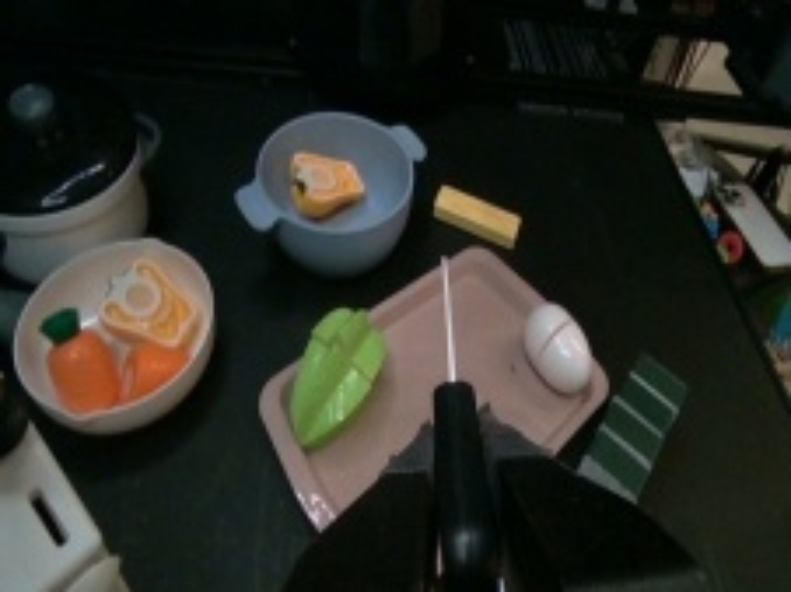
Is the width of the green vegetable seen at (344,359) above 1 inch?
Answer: yes
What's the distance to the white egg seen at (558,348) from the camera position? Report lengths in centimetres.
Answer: 38.0 centimetres
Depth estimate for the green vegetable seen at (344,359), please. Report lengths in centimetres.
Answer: 34.6 centimetres
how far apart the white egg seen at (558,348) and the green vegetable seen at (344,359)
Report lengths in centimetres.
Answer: 14.5 centimetres
